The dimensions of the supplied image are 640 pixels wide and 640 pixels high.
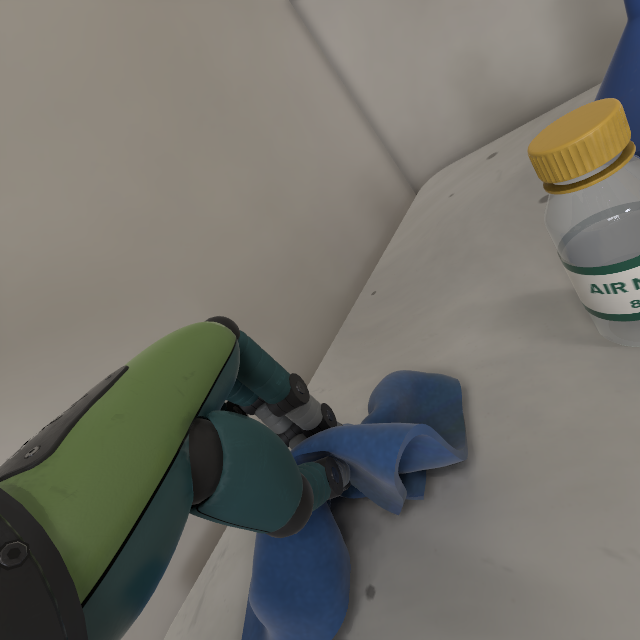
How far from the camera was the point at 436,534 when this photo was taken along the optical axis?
0.515ft

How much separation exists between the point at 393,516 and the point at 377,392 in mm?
62

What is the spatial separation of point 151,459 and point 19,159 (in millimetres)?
287

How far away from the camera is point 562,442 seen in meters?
0.15

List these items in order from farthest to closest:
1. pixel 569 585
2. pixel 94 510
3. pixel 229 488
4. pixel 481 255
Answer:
pixel 481 255 → pixel 569 585 → pixel 229 488 → pixel 94 510

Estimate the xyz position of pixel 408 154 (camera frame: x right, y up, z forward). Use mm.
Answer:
(134, 250, 525)

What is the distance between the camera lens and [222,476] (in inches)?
3.55

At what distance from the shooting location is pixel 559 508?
134mm

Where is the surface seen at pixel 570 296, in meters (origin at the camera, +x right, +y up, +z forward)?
(0.143, 0.013, 0.199)

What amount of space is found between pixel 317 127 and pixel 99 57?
0.787 feet

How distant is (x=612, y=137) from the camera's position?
0.369 feet

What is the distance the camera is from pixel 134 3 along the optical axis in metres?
0.32

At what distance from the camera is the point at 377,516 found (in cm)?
18.3

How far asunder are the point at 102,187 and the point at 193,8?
23.2 cm

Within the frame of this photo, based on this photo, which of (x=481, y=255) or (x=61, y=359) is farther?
(x=481, y=255)

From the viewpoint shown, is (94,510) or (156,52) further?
(156,52)

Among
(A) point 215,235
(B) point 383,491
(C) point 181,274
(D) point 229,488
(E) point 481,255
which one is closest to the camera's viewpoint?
(D) point 229,488

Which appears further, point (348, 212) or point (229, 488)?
point (348, 212)

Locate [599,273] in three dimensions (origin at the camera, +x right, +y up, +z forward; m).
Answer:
(0.110, 0.018, 0.137)

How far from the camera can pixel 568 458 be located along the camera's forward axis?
143mm

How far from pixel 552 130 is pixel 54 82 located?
1.125 ft

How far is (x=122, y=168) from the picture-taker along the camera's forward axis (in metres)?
0.29

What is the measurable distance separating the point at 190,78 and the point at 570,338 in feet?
1.29
